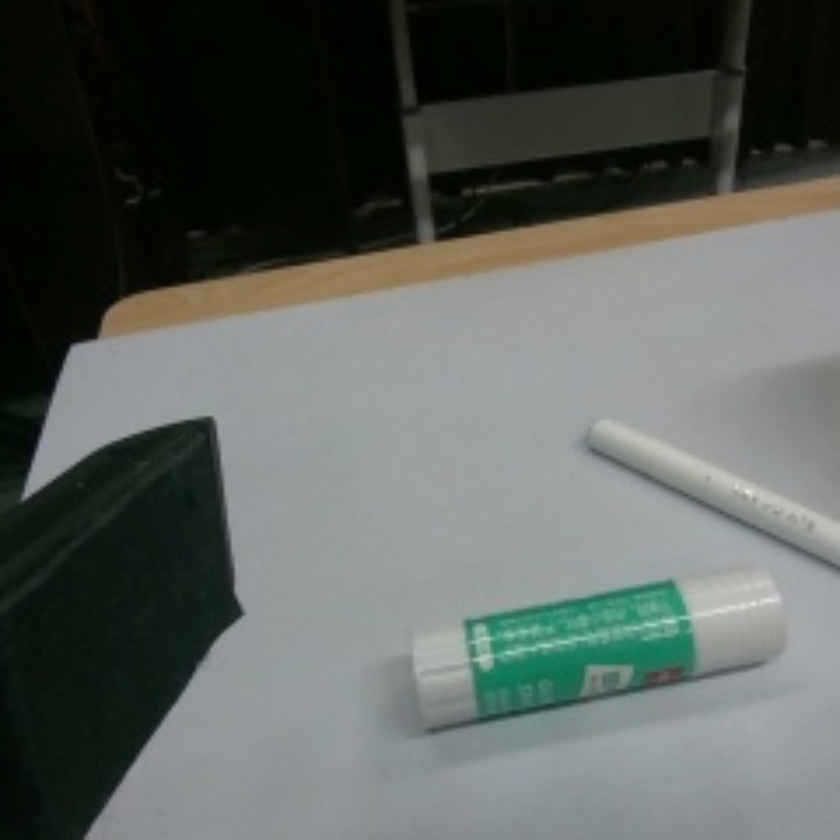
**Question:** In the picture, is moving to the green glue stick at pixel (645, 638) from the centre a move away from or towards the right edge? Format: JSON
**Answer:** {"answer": "towards"}

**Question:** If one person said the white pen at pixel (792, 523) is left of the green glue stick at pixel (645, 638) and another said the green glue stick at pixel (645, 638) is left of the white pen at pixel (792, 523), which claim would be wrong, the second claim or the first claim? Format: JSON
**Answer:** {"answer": "the first claim"}

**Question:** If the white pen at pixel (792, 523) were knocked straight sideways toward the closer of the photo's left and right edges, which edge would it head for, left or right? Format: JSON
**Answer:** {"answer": "right"}

